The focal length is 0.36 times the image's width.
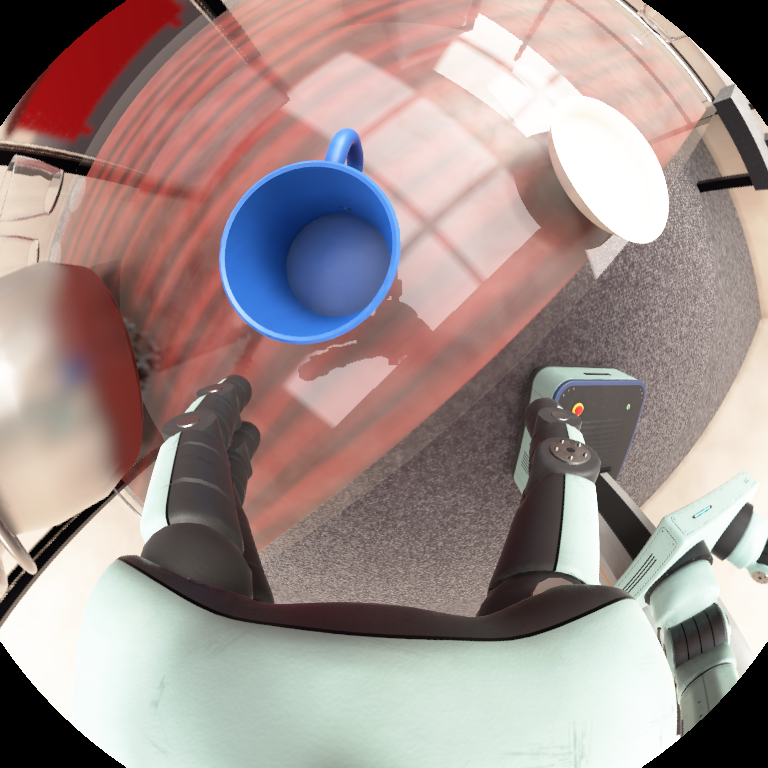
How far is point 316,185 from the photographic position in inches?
4.78

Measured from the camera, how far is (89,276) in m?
0.162

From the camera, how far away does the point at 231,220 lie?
0.106m

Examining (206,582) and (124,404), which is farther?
(124,404)

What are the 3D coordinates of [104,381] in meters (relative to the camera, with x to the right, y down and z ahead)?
(-0.259, -0.002, 0.165)

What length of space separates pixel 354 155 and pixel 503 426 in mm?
1135

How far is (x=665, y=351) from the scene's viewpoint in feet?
3.035

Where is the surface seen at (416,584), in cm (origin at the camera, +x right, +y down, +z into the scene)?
(21.2, 130.6, 148.2)

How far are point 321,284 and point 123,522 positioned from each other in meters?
2.452

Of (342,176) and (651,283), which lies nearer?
(342,176)

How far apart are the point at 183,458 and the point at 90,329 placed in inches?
9.61

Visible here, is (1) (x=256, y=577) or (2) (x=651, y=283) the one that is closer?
(1) (x=256, y=577)

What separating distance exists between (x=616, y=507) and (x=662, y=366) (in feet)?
2.993

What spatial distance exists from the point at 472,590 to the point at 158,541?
7.069 ft

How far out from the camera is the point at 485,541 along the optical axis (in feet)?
4.342

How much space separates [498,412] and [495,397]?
0.229ft

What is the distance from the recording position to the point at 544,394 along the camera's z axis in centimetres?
83.9

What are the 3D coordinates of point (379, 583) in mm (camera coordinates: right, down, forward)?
(-29, 1295, 1488)

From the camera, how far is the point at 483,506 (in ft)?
4.044

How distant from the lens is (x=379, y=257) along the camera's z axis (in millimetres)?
185

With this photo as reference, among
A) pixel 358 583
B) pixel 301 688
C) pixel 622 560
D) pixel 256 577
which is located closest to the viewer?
pixel 301 688

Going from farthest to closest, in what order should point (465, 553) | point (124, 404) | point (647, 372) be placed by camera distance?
point (465, 553)
point (647, 372)
point (124, 404)

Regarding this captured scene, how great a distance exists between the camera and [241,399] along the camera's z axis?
135 millimetres
